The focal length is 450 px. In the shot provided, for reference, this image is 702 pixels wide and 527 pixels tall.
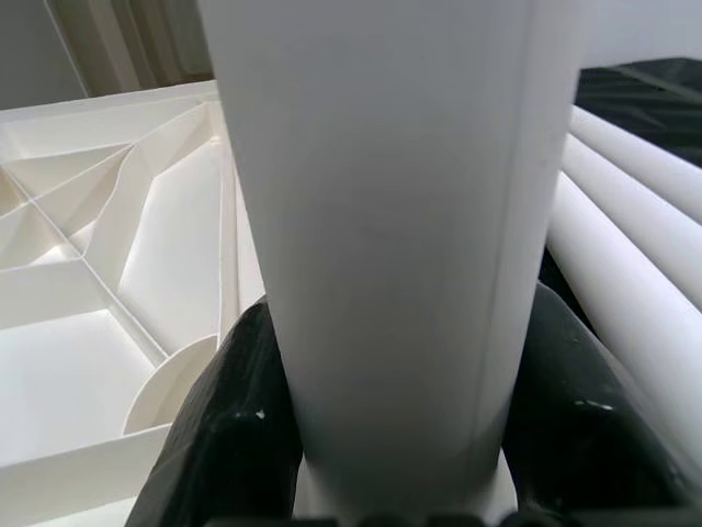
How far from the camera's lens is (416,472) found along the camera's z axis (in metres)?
0.062

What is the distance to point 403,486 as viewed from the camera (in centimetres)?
6.5

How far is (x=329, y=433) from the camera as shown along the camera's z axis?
0.203 feet

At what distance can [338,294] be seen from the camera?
0.053 metres

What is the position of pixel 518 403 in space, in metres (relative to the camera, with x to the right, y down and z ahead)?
(0.023, 0.020, 0.061)

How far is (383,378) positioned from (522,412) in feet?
0.071

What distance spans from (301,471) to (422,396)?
0.103ft

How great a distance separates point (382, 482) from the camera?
6.5 cm

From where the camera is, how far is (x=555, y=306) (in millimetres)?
67

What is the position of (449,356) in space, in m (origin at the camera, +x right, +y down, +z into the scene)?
(0.012, 0.012, 0.053)

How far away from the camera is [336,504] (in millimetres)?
72

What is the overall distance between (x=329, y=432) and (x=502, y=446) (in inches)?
1.04

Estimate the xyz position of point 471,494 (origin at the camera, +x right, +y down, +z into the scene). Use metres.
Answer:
(0.018, 0.036, 0.067)

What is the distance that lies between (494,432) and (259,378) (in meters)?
0.033

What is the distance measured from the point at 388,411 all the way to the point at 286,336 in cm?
1.6

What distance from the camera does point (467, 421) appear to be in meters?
0.058

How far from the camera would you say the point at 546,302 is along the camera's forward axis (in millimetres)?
68
